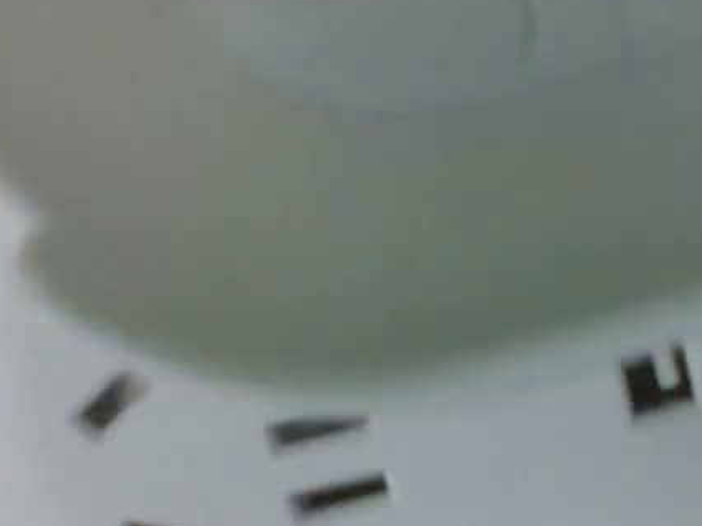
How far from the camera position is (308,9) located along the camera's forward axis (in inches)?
4.42

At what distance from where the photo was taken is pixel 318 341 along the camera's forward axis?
67mm

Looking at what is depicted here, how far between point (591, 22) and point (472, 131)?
13mm

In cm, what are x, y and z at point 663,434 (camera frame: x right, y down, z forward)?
(2.5, 1.4, 12.0)

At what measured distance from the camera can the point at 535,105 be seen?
11.1 cm

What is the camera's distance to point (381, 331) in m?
0.069

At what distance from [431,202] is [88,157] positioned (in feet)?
0.094

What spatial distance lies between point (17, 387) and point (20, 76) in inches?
2.11

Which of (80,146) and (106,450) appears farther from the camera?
(106,450)

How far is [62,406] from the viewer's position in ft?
0.393

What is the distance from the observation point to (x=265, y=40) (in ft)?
0.370

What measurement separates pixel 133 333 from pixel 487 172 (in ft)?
0.144

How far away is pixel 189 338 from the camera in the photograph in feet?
0.208

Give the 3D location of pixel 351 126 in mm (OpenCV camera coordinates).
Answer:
(0, -10, 111)

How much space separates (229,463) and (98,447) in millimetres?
10

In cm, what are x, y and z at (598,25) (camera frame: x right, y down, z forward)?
(1.9, -1.8, 11.2)

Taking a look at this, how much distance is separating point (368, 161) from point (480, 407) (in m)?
0.026

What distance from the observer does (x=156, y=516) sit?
0.402ft

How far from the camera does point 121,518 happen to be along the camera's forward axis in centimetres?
12.3
